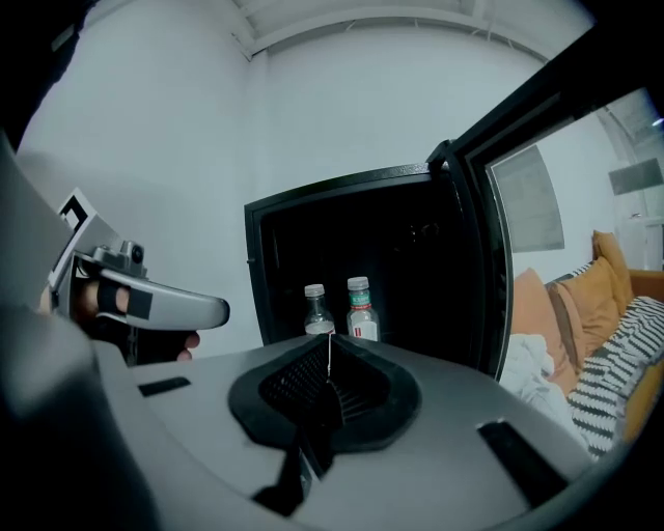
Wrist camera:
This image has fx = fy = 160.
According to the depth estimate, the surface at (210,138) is 48.7 centimeters from the camera.
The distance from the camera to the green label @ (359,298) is 28.2 centimeters.
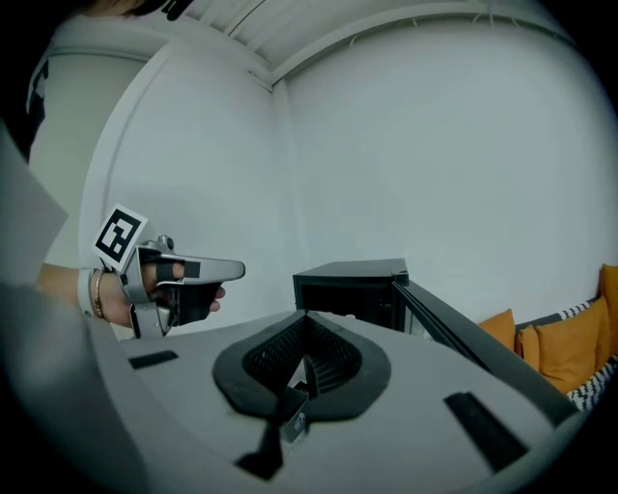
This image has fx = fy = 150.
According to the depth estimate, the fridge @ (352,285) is 40.2 centimeters from the camera.
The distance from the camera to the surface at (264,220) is 87.3 centimeters.
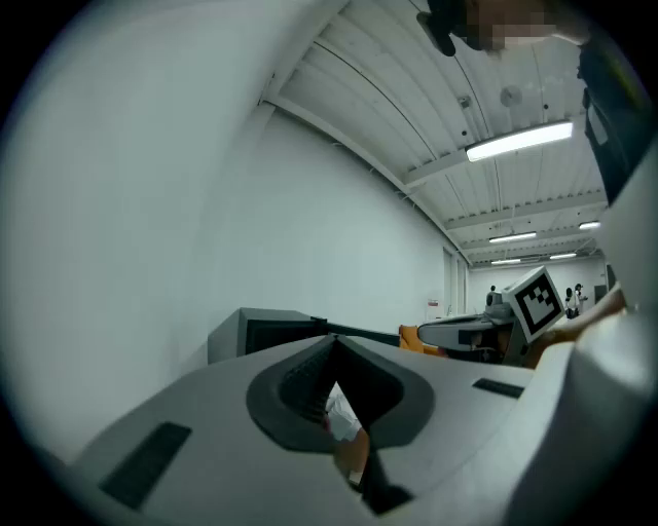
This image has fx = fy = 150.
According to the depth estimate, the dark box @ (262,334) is 62.3 centimeters from the camera.
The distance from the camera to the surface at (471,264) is 542.5 centimeters.
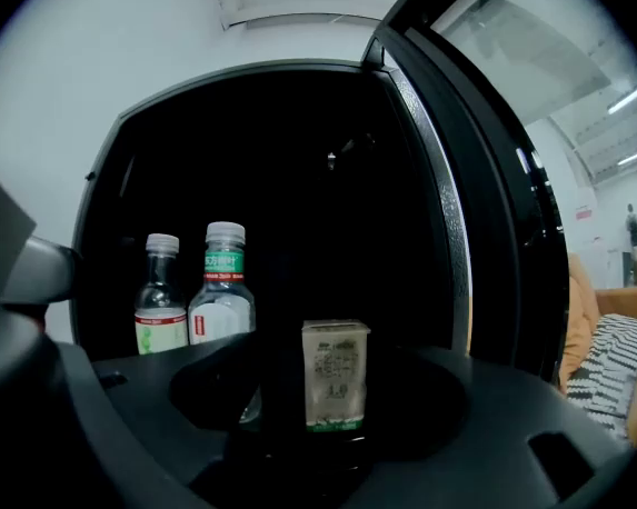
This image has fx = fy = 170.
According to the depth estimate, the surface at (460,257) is 9.4 centimeters from the camera.
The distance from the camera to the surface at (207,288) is 13.4 centimeters.
